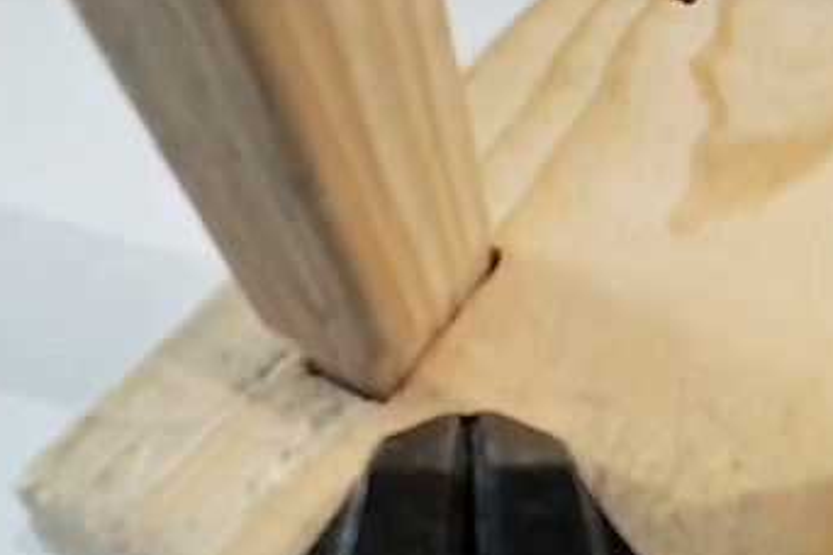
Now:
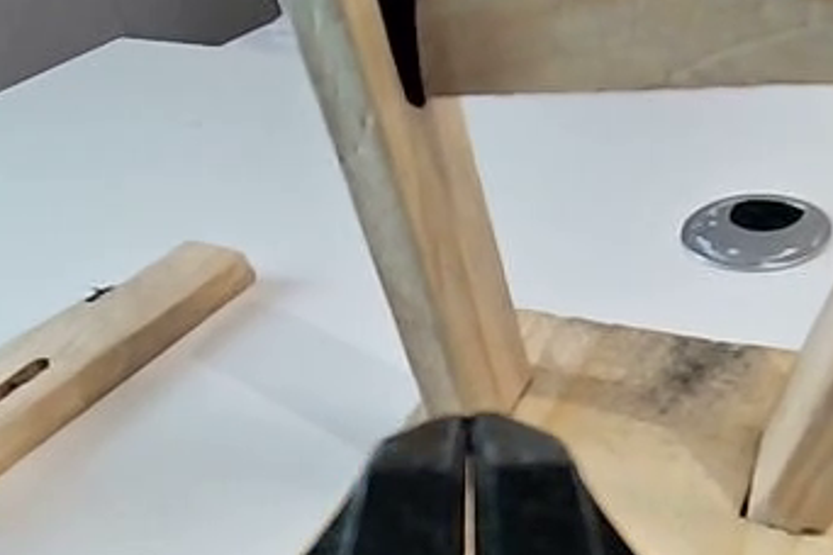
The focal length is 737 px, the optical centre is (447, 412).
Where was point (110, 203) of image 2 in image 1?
out of view
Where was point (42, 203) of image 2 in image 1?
out of view
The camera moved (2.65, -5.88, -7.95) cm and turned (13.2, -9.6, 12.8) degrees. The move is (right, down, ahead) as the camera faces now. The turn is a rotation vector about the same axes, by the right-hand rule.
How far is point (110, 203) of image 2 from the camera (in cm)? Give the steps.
Match in image 1: out of view, so can't triangulate
Estimated depth ≈ 46.9 cm
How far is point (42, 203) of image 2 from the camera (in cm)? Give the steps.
Match in image 1: out of view, so can't triangulate
Estimated depth ≈ 48.9 cm
